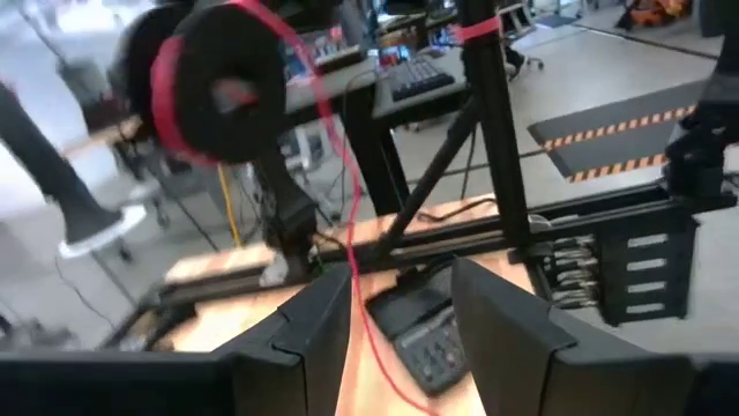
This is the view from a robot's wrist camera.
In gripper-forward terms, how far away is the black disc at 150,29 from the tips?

17.6 cm

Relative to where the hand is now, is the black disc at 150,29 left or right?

left

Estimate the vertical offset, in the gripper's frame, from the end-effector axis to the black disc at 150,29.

up: 8.5 cm

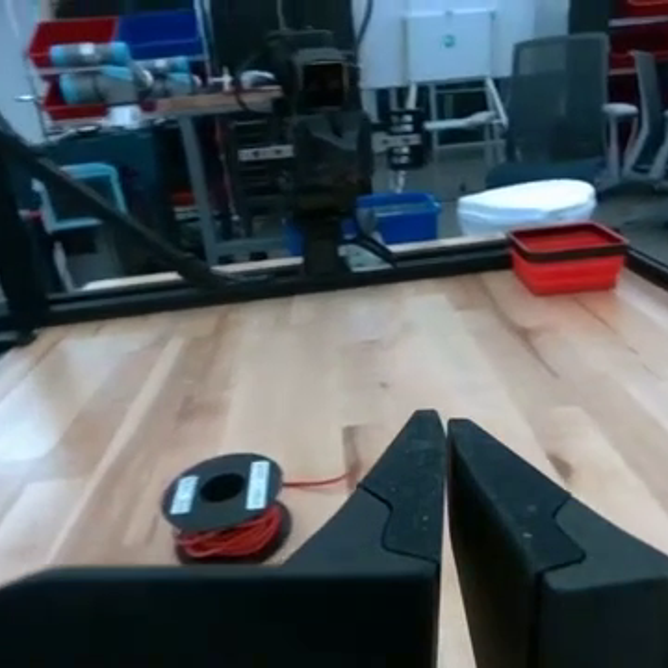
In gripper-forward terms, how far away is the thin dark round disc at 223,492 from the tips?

19.1 cm

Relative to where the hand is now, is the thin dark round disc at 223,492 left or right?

left

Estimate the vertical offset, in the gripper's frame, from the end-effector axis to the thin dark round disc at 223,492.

down: 14.6 cm

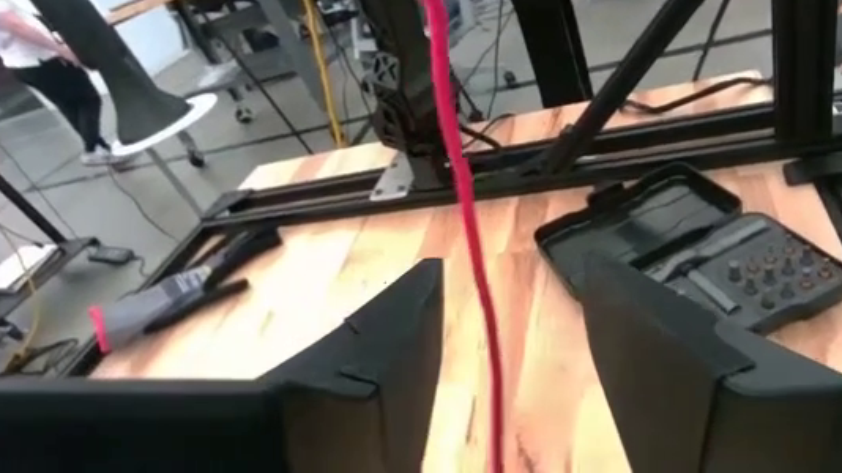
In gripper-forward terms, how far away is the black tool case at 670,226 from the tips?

30.4 cm

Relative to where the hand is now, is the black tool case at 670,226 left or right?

right

